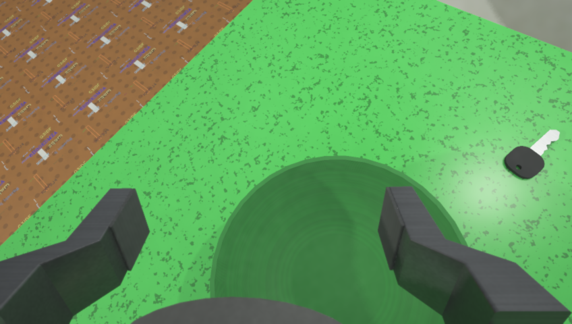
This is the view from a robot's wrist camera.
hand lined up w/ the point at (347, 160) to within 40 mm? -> No
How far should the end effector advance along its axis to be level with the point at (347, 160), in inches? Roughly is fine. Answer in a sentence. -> The approach depth from the fingertips to the point at (347, 160) is about 4 in.
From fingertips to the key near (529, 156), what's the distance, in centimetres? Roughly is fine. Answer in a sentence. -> From the end effector fingertips to the key near (529, 156) it is 24 cm.
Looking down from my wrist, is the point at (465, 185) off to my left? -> No
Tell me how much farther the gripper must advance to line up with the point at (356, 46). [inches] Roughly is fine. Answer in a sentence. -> The forward offset of the point at (356, 46) from the gripper's fingertips along the gripper's axis is 10 in.
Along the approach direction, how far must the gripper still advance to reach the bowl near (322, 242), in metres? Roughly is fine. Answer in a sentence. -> The remaining forward travel before the fingers are even with the bowl near (322, 242) is 0.09 m.
